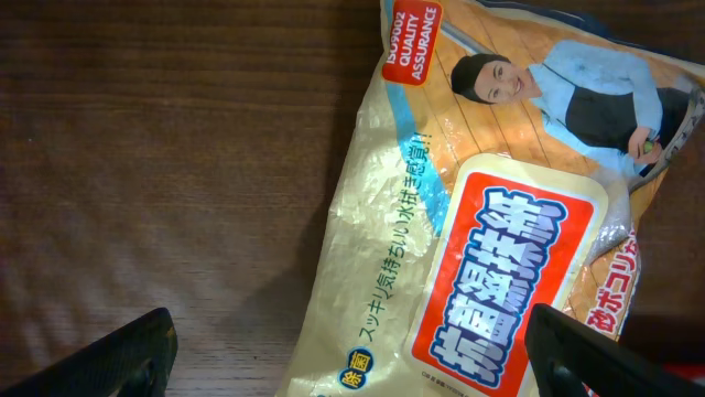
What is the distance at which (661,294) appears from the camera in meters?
0.18

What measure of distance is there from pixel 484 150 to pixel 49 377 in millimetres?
127

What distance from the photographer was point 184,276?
185 millimetres

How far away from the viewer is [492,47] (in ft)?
0.40

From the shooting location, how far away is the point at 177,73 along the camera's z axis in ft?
0.51

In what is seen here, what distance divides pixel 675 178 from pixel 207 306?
0.24m

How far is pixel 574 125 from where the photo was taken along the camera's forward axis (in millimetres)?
119

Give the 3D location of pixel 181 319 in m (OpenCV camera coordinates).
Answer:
(-0.093, 0.065, 0.192)

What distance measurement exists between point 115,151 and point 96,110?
0.064 ft

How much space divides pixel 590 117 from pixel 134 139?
18.7 cm

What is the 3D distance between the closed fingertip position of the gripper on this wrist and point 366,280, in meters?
0.05

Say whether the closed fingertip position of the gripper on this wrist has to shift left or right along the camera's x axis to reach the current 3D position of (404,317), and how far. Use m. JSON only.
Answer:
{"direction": "right", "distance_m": 0.022}

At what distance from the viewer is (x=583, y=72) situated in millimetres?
119

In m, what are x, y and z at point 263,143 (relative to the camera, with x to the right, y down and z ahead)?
(-0.041, -0.025, 0.164)

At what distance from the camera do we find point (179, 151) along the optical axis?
0.17 meters

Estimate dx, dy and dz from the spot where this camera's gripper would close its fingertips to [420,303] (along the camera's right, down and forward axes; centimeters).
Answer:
(2.9, 0.9, 5.3)

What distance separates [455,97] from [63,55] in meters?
0.17

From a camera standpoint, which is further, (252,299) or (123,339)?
(252,299)

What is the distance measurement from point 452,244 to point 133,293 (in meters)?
0.17

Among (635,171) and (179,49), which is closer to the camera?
(635,171)

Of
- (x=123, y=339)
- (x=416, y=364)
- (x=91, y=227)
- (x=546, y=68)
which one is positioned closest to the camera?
(x=123, y=339)

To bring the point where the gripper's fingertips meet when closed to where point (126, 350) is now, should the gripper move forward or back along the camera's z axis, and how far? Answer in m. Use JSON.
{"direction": "back", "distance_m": 0.020}

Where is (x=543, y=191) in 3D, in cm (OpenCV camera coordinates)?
(6.7, -0.3, 12.5)

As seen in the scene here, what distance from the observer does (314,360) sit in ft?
0.52

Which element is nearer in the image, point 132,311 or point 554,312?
point 554,312

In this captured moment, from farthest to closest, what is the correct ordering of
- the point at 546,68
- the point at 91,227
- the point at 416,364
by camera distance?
1. the point at 91,227
2. the point at 416,364
3. the point at 546,68

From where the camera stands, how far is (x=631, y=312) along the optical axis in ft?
0.59
